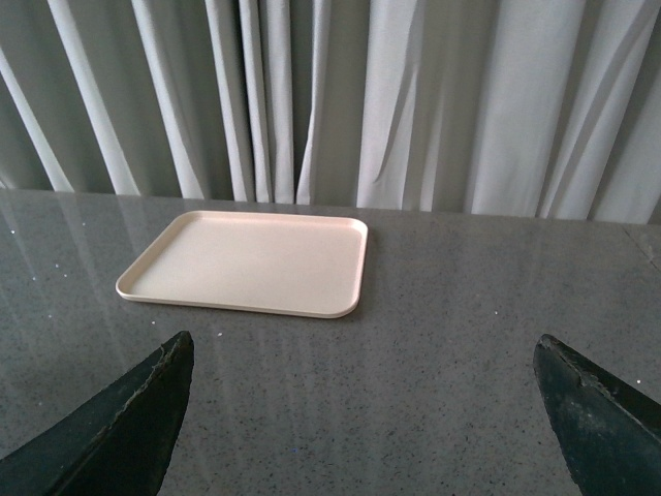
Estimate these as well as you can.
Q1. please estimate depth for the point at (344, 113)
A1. approx. 642 mm

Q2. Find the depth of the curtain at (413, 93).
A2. approx. 561 mm

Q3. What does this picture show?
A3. It shows an empty pale tray on a dark speckled surface in front of grey curtains, with two dark gripper fingers at the lower corners.

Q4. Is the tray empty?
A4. Yes, the tray is empty.

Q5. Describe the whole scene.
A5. A shallow, pale pinkish tray with rounded corners sits on a dark grey speckled surface. Behind it hang light grey curtains with vertical folds. Two dark gripper fingers reach in from the lower left and lower right corners.

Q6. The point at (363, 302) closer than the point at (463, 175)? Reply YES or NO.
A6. YES

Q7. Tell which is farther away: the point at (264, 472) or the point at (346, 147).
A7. the point at (346, 147)

